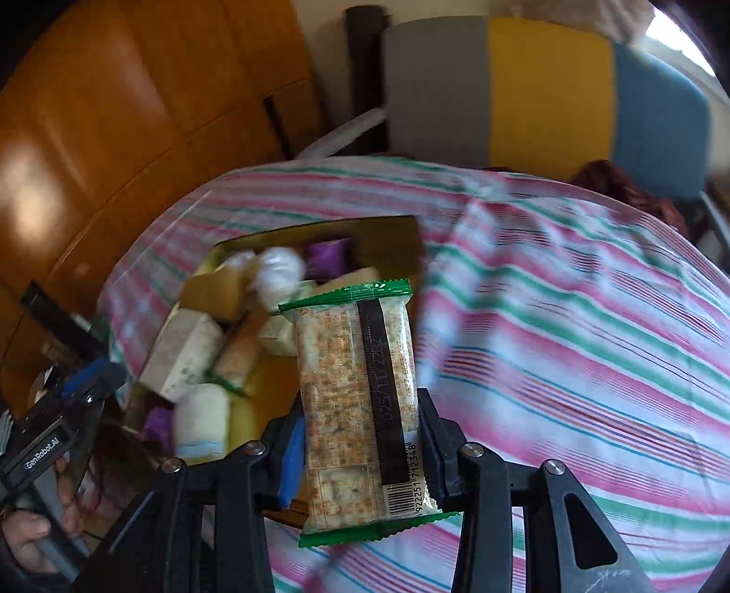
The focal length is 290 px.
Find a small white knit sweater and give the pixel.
I don't see any small white knit sweater in this image.
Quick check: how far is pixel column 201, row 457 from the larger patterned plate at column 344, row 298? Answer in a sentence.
I can't see the larger patterned plate here.
